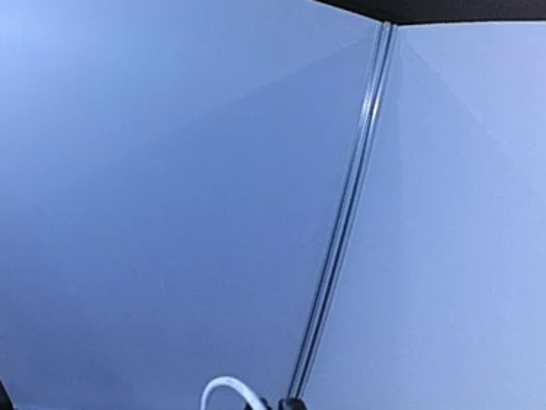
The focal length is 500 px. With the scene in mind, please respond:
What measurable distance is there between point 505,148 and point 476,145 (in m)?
0.07

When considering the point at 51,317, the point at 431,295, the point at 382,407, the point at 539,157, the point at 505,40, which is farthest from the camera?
the point at 51,317

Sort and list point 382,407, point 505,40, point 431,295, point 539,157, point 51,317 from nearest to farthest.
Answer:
point 539,157 < point 505,40 < point 431,295 < point 382,407 < point 51,317

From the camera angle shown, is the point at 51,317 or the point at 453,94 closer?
the point at 453,94

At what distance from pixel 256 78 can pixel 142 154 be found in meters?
0.26

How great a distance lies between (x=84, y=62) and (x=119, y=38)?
0.248ft

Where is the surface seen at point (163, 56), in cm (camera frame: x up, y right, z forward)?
(26.6, -19.8, 85.3)

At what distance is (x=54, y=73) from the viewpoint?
798 mm

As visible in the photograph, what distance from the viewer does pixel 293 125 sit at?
972 mm

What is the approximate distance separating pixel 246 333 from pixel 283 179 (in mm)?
351

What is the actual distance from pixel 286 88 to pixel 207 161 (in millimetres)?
209

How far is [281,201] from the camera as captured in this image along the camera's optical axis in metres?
1.01

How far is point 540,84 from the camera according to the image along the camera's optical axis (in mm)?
608

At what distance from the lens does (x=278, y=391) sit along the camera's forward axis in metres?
1.15

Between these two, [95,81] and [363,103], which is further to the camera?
[363,103]

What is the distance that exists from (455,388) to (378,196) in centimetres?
41.8

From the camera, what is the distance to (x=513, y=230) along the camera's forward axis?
0.64 meters

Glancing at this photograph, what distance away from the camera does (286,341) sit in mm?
1114

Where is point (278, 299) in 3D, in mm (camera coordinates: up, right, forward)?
(-206, 13, 1075)

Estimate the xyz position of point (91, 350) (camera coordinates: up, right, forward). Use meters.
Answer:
(-0.309, -0.375, 0.964)

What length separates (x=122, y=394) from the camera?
3.325ft

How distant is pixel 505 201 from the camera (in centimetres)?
65.7
